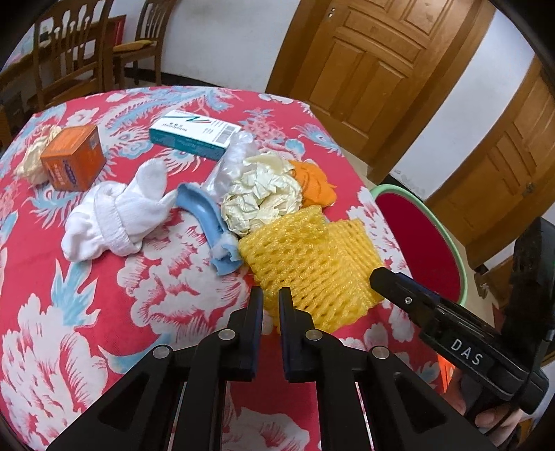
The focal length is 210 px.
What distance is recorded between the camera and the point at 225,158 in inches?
6.39

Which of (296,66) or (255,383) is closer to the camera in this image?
(255,383)

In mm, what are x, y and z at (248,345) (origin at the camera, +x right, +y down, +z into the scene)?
(-9, 41, 74)

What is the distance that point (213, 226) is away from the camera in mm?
148

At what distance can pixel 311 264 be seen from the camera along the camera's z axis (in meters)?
0.125

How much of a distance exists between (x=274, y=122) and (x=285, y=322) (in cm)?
27.6

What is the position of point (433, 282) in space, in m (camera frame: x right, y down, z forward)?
(0.320, 0.089, 0.332)

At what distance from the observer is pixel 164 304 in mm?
117

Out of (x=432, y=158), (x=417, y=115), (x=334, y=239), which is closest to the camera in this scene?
(x=334, y=239)

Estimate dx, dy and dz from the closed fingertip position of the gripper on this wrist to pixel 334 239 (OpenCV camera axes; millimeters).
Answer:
(44, -33, 17)

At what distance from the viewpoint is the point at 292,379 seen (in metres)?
0.063

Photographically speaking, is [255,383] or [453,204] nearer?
[255,383]

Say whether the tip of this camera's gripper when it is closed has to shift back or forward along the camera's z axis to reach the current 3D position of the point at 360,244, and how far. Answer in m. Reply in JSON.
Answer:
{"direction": "forward", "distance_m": 0.031}

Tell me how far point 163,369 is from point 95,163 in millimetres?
188

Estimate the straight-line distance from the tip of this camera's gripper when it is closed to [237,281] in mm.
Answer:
26

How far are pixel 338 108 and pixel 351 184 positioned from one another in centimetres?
136.7

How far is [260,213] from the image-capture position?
0.133 meters

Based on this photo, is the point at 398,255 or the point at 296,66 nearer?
the point at 398,255

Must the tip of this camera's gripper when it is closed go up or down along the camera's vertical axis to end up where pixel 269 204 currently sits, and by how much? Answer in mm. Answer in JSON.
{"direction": "up", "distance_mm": 55}

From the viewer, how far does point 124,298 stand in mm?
109

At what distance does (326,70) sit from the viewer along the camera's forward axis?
1.081 meters

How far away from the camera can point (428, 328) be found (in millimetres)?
88

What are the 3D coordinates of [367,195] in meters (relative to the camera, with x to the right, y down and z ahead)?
(0.118, -0.053, 0.245)

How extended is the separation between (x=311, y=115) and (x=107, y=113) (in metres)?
0.338

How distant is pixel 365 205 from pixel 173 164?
0.212 m

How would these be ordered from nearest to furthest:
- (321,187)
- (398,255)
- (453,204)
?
(321,187) < (398,255) < (453,204)

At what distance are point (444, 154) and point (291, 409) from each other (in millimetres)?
1491
